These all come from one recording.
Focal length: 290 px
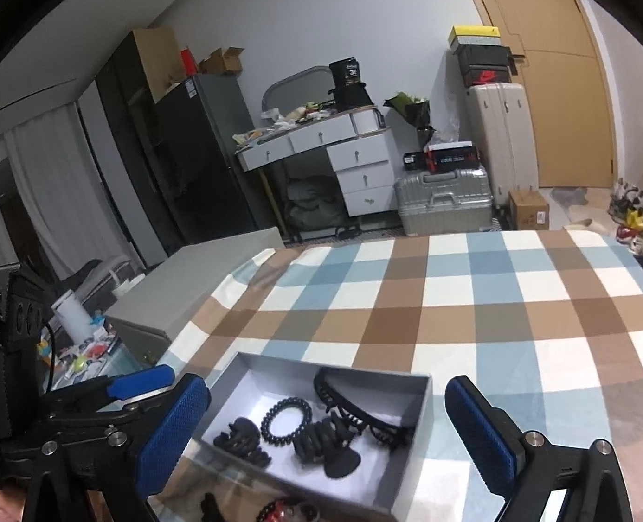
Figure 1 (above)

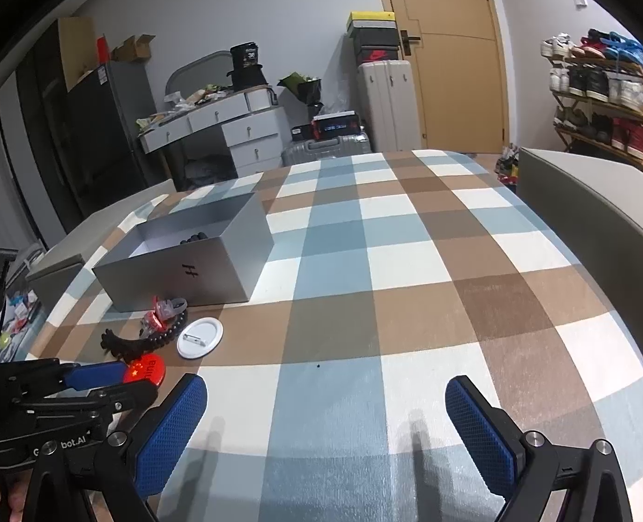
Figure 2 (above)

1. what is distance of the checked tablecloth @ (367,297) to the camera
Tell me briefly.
Approximately 21.1cm.
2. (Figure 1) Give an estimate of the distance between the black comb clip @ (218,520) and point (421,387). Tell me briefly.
Approximately 19.7cm.
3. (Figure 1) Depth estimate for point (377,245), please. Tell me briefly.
50.9cm.
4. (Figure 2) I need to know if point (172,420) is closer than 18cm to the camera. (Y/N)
Y
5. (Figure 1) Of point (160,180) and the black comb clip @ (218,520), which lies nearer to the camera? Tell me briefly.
Going with the black comb clip @ (218,520).
